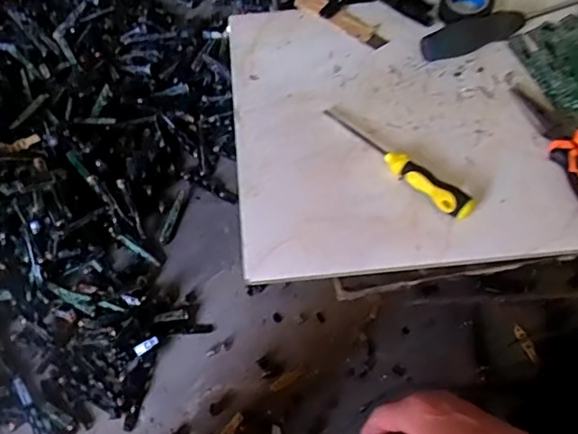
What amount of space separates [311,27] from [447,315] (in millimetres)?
477

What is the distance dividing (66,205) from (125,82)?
0.272 m

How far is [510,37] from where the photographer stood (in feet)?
1.852

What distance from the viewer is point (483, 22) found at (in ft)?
1.838

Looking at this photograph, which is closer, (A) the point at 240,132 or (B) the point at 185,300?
(A) the point at 240,132

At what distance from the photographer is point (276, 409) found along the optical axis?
0.830m

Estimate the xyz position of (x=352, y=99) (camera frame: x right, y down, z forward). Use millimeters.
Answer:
(60, -111, 542)

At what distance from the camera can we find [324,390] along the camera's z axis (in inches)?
33.25

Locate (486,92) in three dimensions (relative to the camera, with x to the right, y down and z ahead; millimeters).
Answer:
(187, -117, 544)

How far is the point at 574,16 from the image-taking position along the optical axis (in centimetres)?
56.8

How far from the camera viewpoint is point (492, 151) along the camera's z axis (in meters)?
0.514

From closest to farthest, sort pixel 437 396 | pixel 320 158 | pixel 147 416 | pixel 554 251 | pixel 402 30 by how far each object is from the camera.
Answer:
pixel 437 396
pixel 554 251
pixel 320 158
pixel 402 30
pixel 147 416

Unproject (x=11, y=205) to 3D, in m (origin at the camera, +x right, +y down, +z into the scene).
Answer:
(-0.431, -0.017, 0.876)

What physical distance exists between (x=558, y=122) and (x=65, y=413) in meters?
0.742

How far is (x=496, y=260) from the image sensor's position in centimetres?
46.9

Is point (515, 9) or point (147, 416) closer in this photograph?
point (515, 9)

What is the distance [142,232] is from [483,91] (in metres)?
0.602

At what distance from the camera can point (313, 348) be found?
872 mm

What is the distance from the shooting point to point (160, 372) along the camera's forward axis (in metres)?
0.863

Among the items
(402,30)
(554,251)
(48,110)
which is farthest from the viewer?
(48,110)

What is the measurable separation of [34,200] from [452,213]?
0.655 meters

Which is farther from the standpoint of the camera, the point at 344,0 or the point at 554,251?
the point at 344,0

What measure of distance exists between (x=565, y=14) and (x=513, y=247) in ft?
0.852
